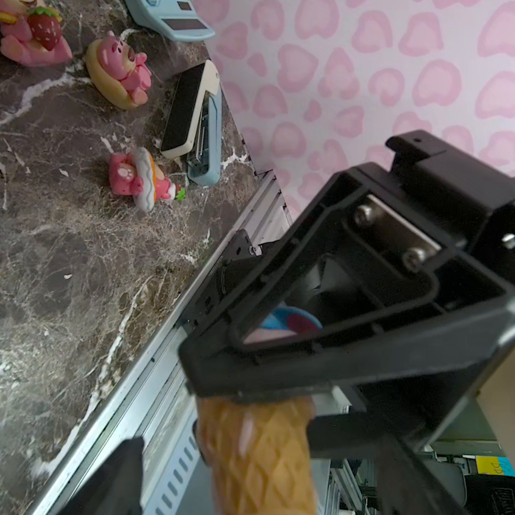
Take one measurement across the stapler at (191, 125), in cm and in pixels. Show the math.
Physical size ≈ 13.4 cm
Edge pixels: (190, 179), (194, 67)
Apparent size = sqrt((194 - 190)^2 + (179 - 67)^2) = 112 px
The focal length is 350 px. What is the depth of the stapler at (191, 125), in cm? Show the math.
Depth = focal length * physical size / apparent size = 350 * 13.4 / 112 = 41.9 cm
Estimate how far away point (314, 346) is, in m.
0.089
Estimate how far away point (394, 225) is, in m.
0.112
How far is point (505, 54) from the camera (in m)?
0.534
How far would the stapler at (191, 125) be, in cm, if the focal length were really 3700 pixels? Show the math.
Depth = focal length * physical size / apparent size = 3700 * 13.4 / 112 = 442.7 cm
